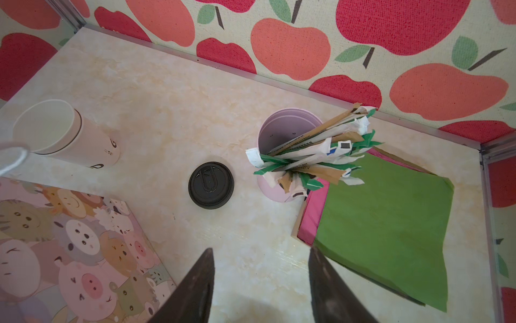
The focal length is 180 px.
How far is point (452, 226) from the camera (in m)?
0.361
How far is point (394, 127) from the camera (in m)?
0.438
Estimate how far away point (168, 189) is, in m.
0.377
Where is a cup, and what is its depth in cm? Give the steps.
Location: (60, 135)
Edge pixels: (61, 159), (74, 109)
Span in pixels = √((74 - 61)² + (159 - 109)²) = 52 px
Actual span ≈ 8.1 cm
Distance = focal length × actual span / span in pixels = 180 × 8.1 / 52 = 28.0 cm
